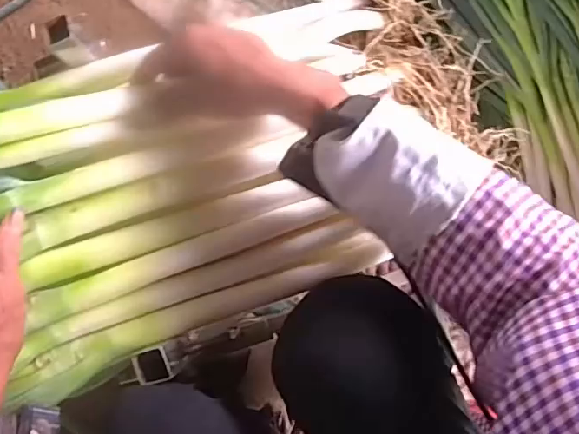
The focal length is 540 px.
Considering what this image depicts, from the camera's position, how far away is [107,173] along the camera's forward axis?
15.73 inches

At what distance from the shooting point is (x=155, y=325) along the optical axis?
0.405 m

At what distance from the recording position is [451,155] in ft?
1.048

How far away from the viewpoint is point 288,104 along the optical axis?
35.4 centimetres

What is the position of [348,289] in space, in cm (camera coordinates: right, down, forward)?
(4.3, 5.4, 39.2)

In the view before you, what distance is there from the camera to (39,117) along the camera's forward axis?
39.0cm

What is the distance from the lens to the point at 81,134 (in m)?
0.405

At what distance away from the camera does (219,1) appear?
2.731 feet

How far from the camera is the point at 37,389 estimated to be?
37.2cm

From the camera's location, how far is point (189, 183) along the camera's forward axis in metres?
0.420

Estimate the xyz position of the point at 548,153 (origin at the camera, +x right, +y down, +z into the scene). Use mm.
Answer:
(387, -87, 725)

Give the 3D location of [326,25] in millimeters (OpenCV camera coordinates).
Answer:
(37, -181, 485)
